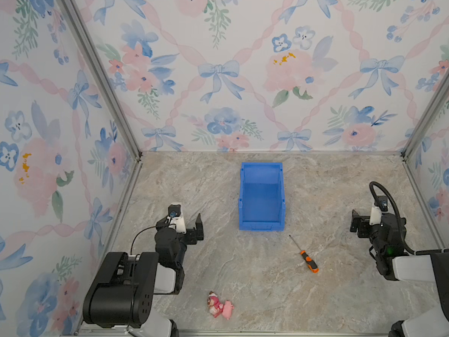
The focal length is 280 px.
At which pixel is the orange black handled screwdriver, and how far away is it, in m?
(306, 258), 0.916 m
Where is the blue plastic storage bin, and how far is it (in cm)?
(261, 205), 108.6 cm
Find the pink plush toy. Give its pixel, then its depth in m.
(217, 309), 0.799 m
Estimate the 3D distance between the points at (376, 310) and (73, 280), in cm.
90.1
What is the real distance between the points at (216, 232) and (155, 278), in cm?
46.3
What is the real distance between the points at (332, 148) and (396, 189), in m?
0.309
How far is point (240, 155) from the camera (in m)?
1.226
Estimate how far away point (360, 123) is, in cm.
114.4
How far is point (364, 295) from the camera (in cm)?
85.7
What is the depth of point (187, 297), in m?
0.849
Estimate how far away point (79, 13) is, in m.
0.823
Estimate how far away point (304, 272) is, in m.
0.901
